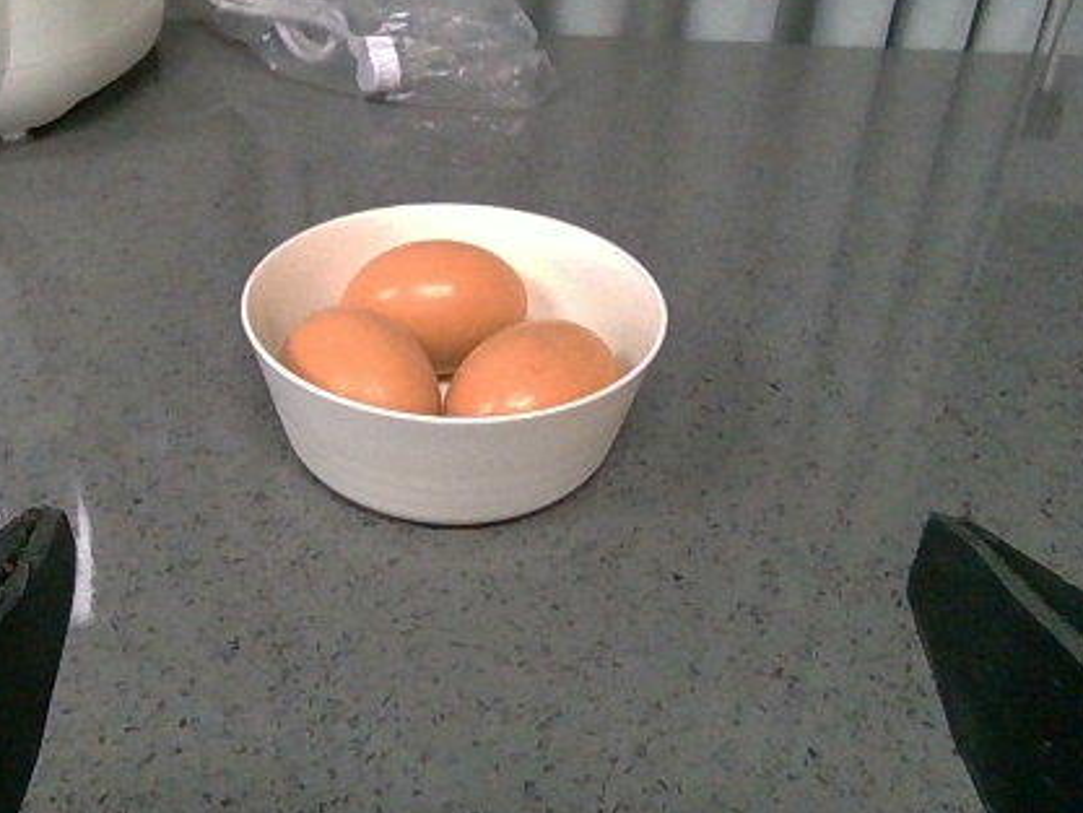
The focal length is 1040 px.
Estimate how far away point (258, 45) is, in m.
0.62
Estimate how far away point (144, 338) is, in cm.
35.8
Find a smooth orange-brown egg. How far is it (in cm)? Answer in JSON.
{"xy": [536, 364], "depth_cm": 26.7}
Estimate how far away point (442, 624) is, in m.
0.25
